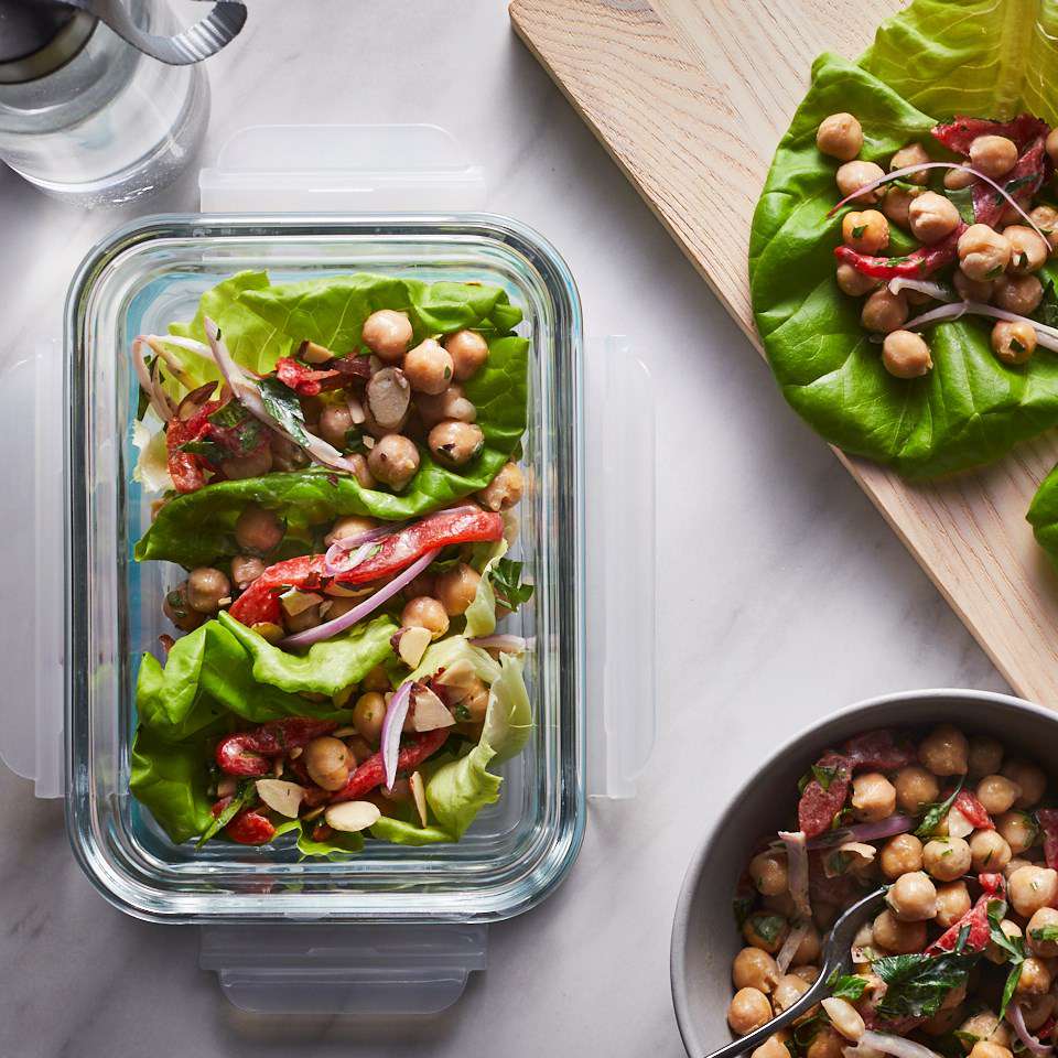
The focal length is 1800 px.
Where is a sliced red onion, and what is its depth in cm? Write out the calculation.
Position in the image: (935, 164)
Edges: (846, 195), (1045, 235)
Span in the image = √((1045 − 846)² + (235 − 195)²) = 203 px
Actual span ≈ 5.9 cm
Depth = focal length × actual span ÷ span in the image = 1800 × 5.9 ÷ 203 = 52.3 cm
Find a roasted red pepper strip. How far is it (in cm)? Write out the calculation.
Position in the image: (370, 567)
Edges: (229, 611), (498, 516)
Span in the image = √((498 − 229)² + (611 − 516)²) = 285 px
Actual span ≈ 8.0 cm
Depth = focal length × actual span ÷ span in the image = 1800 × 8.0 ÷ 285 = 50.5 cm
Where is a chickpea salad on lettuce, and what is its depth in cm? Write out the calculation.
Position in the image: (333, 563)
Edges: (315, 854), (351, 277)
Span in the image = √((351 − 315)² + (854 − 277)²) = 578 px
Actual span ≈ 16.4 cm
Depth = focal length × actual span ÷ span in the image = 1800 × 16.4 ÷ 578 = 51.1 cm
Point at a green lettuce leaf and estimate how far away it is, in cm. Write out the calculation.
Position in the image: (341, 493)
Edges: (139, 559), (526, 407)
Span in the image = √((526 − 139)² + (559 − 407)²) = 416 px
Actual span ≈ 11.8 cm
Depth = focal length × actual span ÷ span in the image = 1800 × 11.8 ÷ 416 = 51.1 cm
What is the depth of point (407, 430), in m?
0.519
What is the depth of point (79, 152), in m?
0.523
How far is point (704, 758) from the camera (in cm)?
55.2
